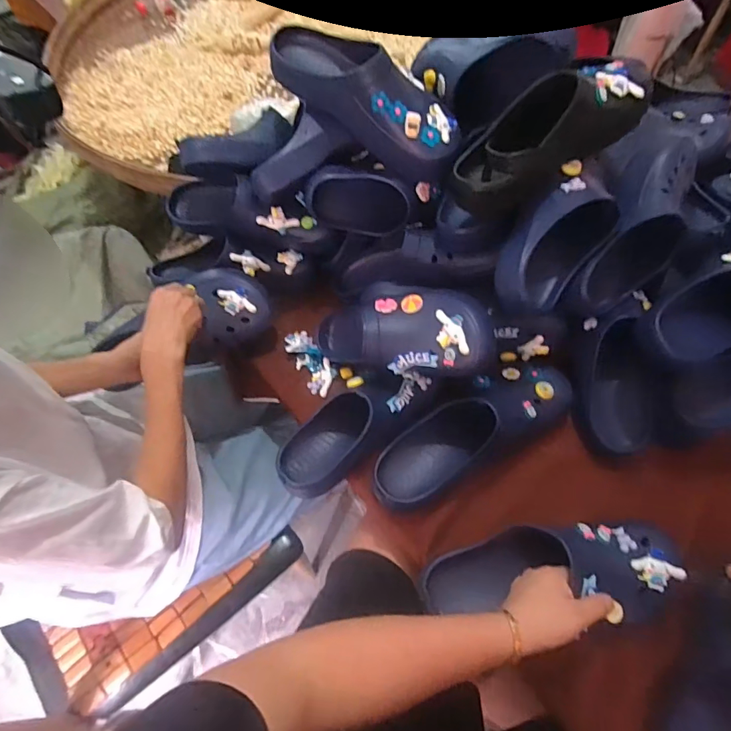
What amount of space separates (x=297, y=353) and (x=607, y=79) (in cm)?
54.3

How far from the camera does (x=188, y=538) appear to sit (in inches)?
26.83

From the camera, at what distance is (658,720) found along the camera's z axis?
1.553 feet

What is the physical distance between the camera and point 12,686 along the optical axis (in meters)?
1.067

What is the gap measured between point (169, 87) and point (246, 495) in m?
0.967

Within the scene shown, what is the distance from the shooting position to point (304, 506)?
80.5cm

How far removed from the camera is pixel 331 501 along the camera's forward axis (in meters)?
1.247

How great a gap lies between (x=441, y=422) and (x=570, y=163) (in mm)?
375

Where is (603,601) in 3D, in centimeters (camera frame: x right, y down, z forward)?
(24.4, 24.3, 46.0)

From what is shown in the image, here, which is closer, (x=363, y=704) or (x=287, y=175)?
(x=363, y=704)

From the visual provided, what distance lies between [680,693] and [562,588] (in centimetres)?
18.3

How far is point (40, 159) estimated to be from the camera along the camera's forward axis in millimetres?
1493

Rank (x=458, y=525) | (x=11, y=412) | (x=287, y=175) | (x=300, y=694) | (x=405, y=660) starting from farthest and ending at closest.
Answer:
(x=287, y=175)
(x=458, y=525)
(x=11, y=412)
(x=405, y=660)
(x=300, y=694)

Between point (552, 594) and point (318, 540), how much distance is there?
2.756ft

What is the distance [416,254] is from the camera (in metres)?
0.653

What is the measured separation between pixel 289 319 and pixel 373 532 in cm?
36.4

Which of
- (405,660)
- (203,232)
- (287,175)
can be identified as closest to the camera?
(405,660)

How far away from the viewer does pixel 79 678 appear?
0.671 m

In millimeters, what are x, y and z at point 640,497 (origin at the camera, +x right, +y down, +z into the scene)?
(369, 177, 602)

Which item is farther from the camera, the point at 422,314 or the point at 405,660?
the point at 422,314

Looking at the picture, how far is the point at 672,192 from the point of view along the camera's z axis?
57.4 cm

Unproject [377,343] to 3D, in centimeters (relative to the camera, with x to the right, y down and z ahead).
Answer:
(1.6, -2.7, 56.9)

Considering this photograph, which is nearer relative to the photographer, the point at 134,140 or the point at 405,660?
the point at 405,660
